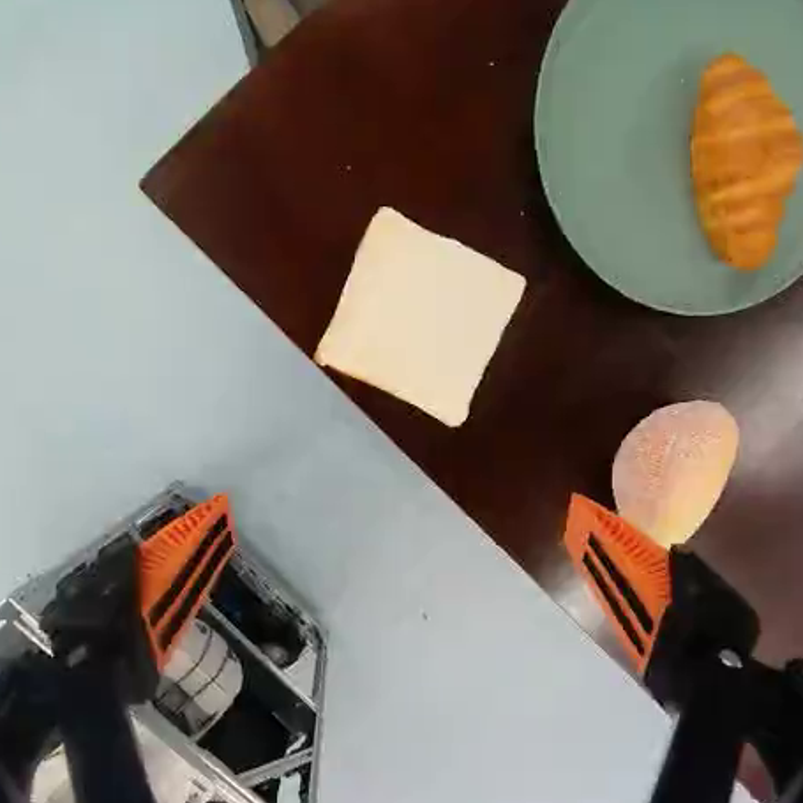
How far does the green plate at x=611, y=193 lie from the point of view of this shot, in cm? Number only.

30

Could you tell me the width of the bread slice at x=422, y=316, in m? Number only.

0.11

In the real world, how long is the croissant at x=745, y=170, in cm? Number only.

13

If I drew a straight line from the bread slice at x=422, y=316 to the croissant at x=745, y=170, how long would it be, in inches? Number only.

9

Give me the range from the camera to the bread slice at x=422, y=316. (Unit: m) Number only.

0.28

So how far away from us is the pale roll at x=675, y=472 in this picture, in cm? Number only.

28

